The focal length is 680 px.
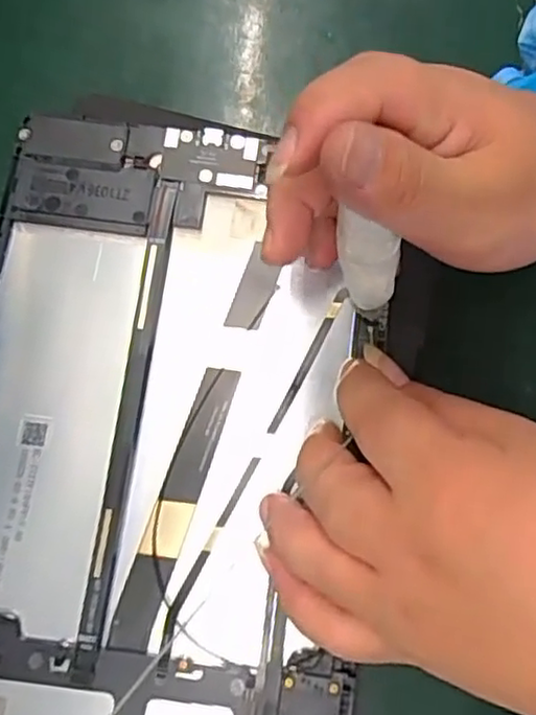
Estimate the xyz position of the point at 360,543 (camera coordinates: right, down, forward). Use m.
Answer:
(0.028, 0.052, 0.210)

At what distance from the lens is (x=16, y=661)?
251 millimetres

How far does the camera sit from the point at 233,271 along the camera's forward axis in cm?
25.6

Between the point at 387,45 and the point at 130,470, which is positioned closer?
the point at 130,470

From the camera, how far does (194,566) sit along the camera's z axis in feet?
0.821

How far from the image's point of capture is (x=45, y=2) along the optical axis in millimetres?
293

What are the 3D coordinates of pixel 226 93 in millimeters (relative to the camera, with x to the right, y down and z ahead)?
(-18, -115, 284)

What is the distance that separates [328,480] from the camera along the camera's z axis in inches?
8.55

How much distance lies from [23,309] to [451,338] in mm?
166

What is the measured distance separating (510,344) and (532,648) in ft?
0.393

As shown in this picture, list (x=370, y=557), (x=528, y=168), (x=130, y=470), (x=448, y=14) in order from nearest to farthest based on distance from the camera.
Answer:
1. (x=528, y=168)
2. (x=370, y=557)
3. (x=130, y=470)
4. (x=448, y=14)

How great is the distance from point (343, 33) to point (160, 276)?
139mm

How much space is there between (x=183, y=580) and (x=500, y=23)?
0.855 feet

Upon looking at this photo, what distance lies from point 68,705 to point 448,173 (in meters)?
0.207

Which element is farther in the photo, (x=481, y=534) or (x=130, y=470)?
(x=130, y=470)

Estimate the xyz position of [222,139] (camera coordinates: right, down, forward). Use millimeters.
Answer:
(-18, -85, 256)

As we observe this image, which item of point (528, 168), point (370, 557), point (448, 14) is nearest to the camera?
point (528, 168)

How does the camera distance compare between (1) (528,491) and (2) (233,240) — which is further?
(2) (233,240)

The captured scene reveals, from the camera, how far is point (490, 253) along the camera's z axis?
0.193 meters

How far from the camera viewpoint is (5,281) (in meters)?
0.261

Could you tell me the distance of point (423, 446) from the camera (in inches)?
7.84

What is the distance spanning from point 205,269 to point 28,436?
8.4 cm

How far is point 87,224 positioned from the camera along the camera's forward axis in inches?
10.19
